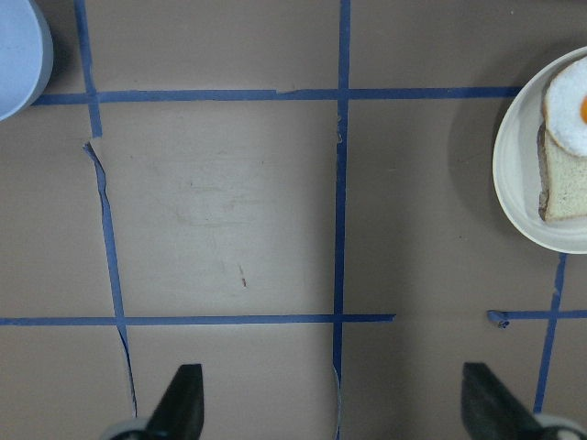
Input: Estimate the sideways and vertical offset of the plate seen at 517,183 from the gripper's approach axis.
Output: 20.5 cm to the right and 6.5 cm up
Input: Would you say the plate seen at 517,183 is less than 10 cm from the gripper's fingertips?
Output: no
